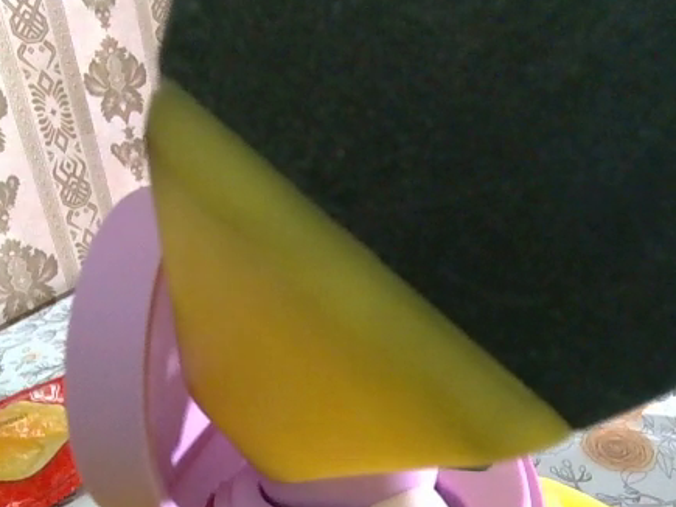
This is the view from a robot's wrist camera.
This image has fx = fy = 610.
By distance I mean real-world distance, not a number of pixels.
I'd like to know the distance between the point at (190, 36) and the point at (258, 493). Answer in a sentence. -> Measured in 3D, the distance from the point at (190, 36) to the point at (258, 493) is 0.049 metres.
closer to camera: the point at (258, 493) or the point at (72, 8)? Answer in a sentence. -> Between the point at (72, 8) and the point at (258, 493), the nearer to the camera turns out to be the point at (258, 493).
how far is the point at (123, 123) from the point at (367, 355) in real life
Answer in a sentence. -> Measured point to point, the point at (367, 355) and the point at (123, 123) are 0.591 metres apart.
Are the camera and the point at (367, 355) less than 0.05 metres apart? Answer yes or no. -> yes
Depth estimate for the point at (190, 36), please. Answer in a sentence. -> The depth of the point at (190, 36) is 0.038 metres.
